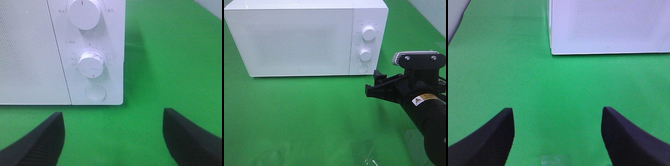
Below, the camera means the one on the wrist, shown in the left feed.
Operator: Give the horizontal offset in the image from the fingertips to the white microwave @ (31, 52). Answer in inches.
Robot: 4.4 in left
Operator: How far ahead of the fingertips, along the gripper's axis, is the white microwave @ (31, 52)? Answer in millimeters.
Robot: 150 mm
